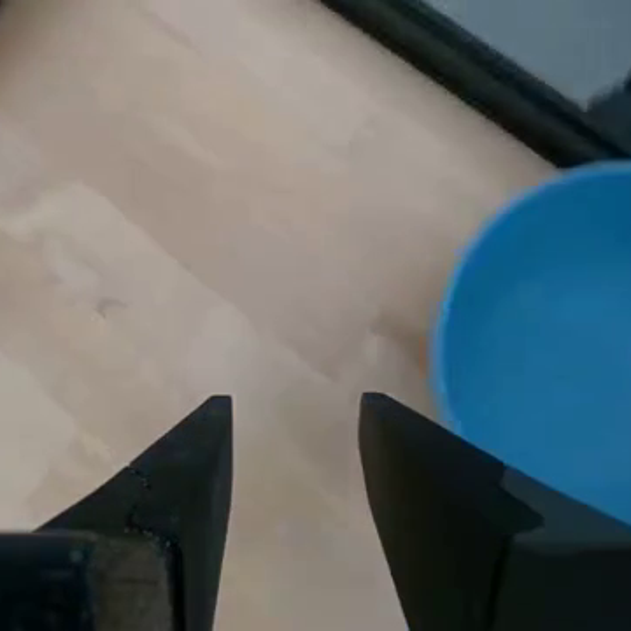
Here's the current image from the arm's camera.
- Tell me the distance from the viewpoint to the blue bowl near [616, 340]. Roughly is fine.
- From the viewpoint of this photo, the blue bowl is 265 millimetres away.
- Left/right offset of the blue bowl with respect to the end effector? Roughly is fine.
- The sideways correction needed to align the end effector with the blue bowl is 167 millimetres to the right.
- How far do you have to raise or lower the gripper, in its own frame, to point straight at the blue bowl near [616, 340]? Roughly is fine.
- For the arm to point straight at the blue bowl near [616, 340], its up/down shift in the tool frame is 47 millimetres down.
